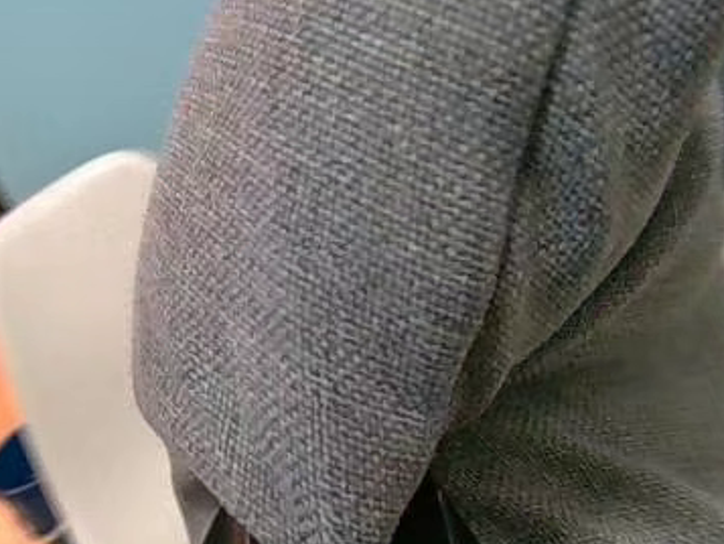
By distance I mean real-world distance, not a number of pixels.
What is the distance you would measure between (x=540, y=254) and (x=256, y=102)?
29 mm

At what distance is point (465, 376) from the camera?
80 mm

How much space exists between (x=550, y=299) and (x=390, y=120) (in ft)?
0.08

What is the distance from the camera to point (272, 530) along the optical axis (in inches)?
2.84

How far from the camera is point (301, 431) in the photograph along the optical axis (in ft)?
0.23

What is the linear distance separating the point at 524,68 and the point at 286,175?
0.070 feet

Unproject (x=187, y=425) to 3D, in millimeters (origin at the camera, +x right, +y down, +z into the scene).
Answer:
(-17, 15, 78)

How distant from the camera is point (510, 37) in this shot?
0.229 ft

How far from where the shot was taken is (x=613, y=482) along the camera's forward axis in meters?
0.11

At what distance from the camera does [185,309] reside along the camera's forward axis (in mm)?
79

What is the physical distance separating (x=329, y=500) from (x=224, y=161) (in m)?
0.03

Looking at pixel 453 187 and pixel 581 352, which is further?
pixel 581 352

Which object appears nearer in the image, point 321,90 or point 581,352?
point 321,90

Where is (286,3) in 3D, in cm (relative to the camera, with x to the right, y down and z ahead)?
(-0.7, -2.4, 7.5)

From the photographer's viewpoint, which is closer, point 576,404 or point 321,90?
point 321,90

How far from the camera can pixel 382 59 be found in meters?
0.07

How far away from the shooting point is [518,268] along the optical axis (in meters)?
0.07

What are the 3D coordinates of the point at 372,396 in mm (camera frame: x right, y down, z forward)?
(1, 11, 71)

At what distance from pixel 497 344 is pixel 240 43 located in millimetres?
37

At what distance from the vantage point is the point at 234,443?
0.07 metres

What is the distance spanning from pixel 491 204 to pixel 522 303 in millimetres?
12
